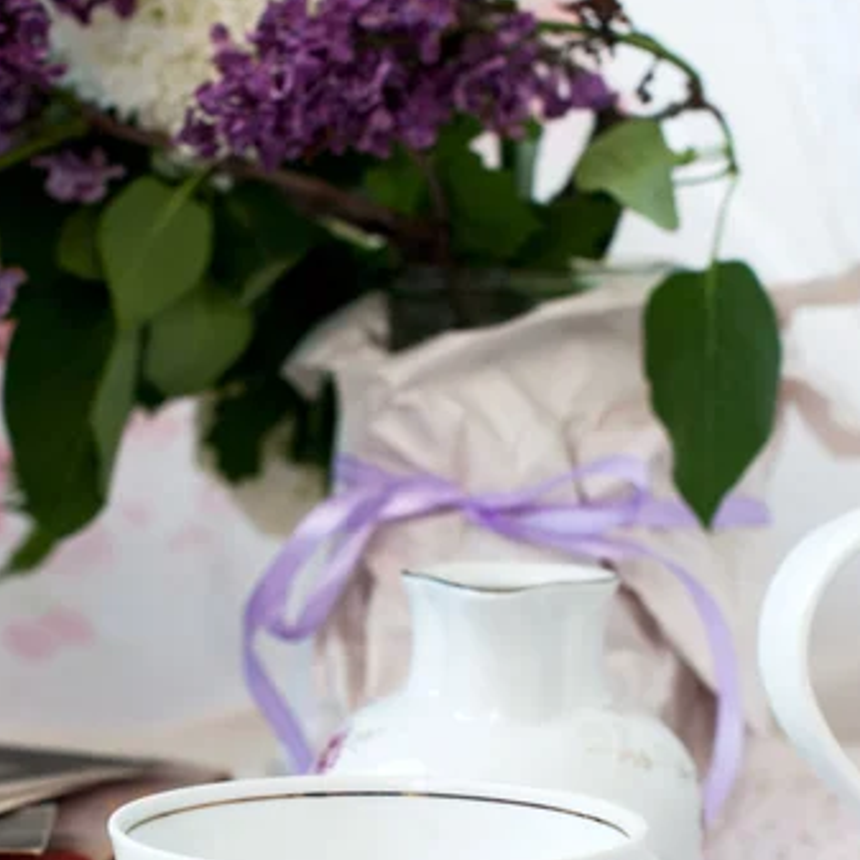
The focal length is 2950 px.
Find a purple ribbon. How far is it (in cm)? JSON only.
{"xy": [514, 524], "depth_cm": 77.1}
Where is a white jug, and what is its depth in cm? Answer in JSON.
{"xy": [524, 700], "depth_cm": 65.3}
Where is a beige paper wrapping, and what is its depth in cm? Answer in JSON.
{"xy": [526, 445], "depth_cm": 77.4}
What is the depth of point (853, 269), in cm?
79.5
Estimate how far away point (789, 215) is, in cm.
83.3
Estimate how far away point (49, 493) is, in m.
0.817
